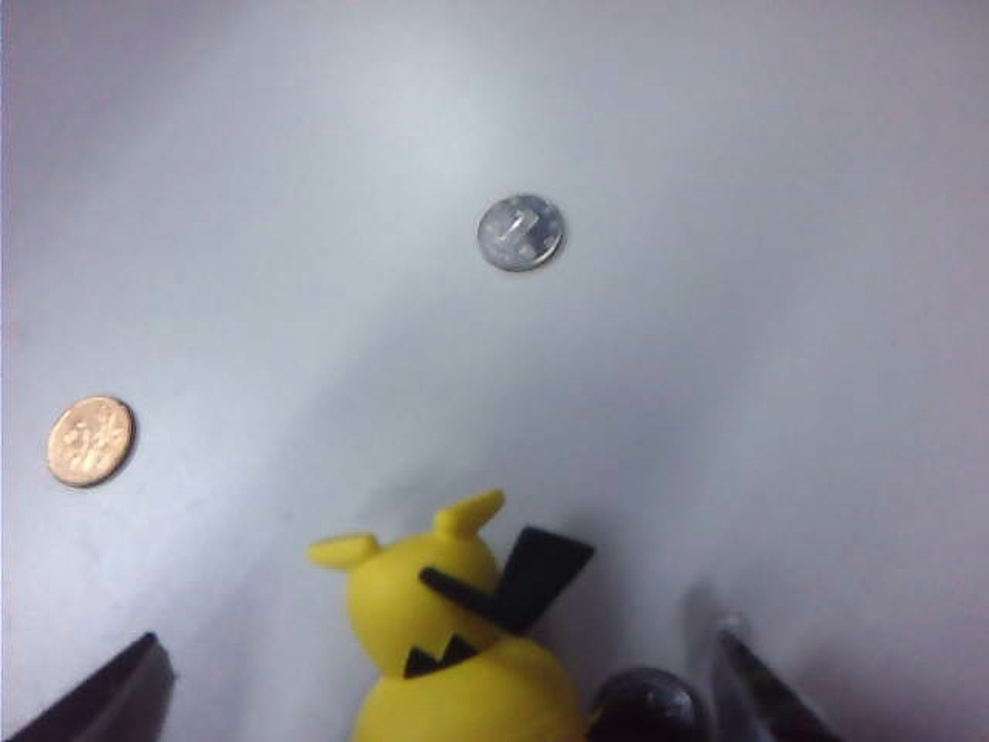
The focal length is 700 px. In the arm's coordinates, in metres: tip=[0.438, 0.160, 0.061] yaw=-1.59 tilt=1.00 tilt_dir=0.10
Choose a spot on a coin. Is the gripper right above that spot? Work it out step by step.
Coin: pixel (90, 436)
Where the gripper would land: (453, 647)
Gap right in the image ≈ -0.089 m
Gap up in the image ≈ 0.043 m
Image right, in the arm's axes = (cos(yaw), sin(yaw)) = (cos(-1.59), sin(-1.59)) = (-0.019, -1.000)
Image up, in the arm's axes = (-sin(yaw), cos(yaw)) = (1.000, -0.019)
Move = gap right · image right + gap up · image up = -0.089 · (-0.019, -1.000) + 0.043 · (1.000, -0.019) = (0.045, 0.088) m
Target = tip + move = (0.438, 0.160) + (0.045, 0.088) = (0.483, 0.248) m
Distance to move = √(0.045² + 0.088²) = 0.099 m
Lined up (within 0.02 m)? 0.099 ≥ 0.02, so no
